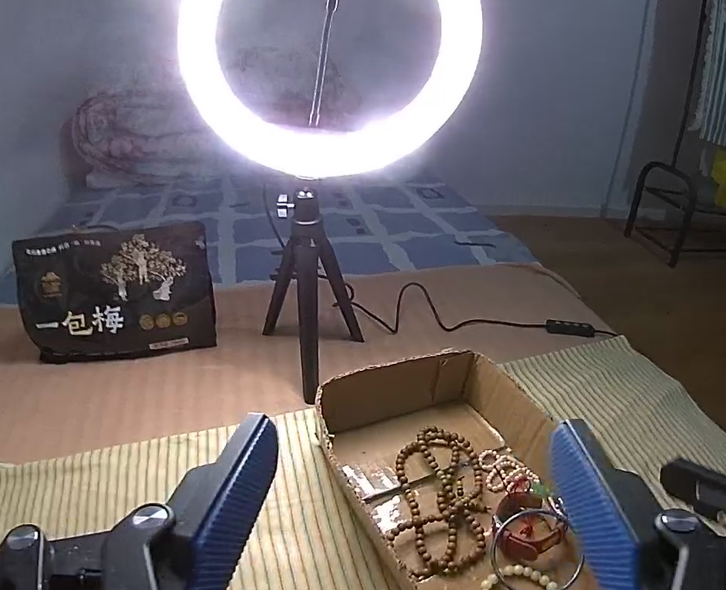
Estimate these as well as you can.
Guess how far pixel (83, 121) is from the lens. Answer in inches. Leave out the unit.
37.0
Give me the depth of pixel (536, 40). Answer in inches. Leave out the unit.
63.3
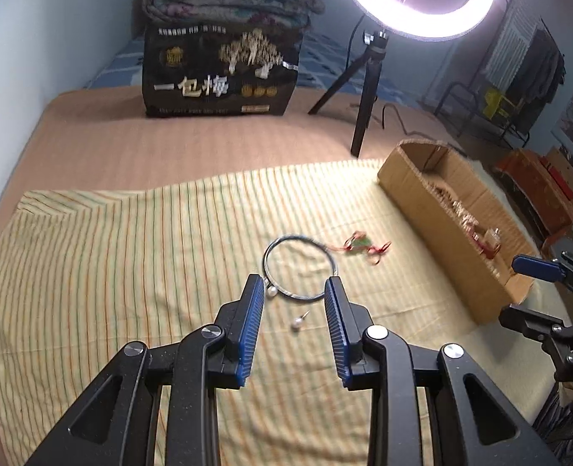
Guess how far pixel (467, 71) is from the lens. Answer in inches. Leave out the unit.
61.8
Give me the depth of pixel (479, 208). Answer in inches. Leave out the unit.
13.4
